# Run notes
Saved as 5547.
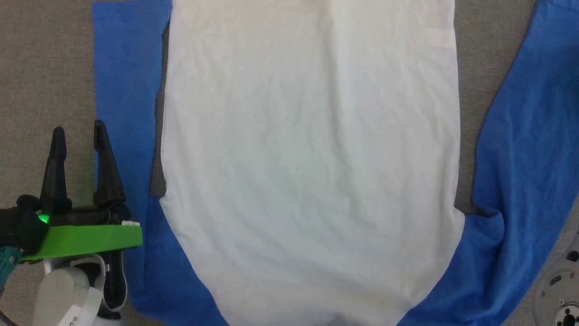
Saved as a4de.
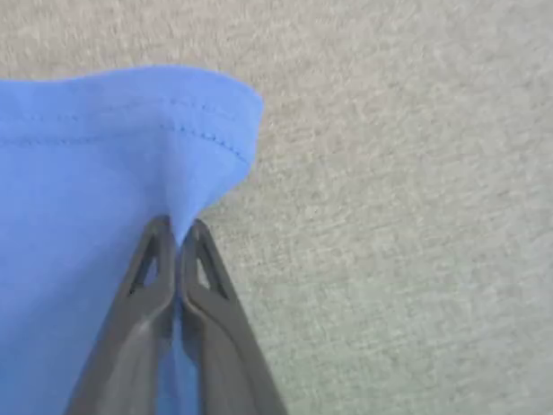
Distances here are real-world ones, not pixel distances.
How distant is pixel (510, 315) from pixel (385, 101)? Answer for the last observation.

2.5in

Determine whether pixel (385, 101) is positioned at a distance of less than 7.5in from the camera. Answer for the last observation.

yes

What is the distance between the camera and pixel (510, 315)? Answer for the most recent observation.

5.1in

